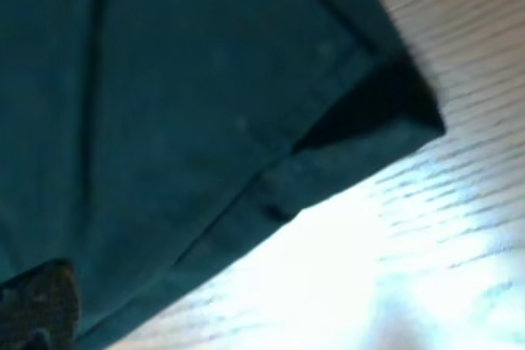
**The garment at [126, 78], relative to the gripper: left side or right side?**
left

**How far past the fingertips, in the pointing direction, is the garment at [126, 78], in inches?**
3.6

